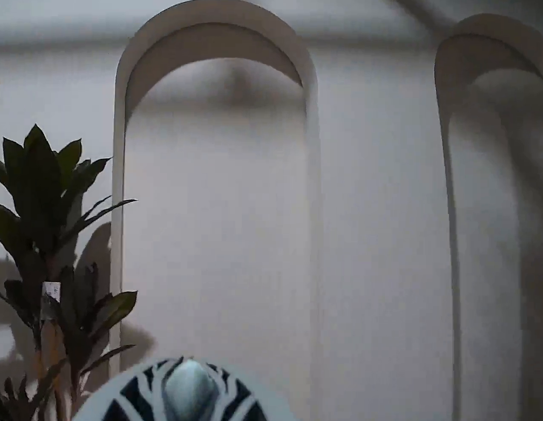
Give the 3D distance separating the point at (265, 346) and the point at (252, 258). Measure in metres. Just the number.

0.36

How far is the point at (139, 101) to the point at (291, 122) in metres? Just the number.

0.67

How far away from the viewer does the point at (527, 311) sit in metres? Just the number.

1.87

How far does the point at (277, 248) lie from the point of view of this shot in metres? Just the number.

1.75

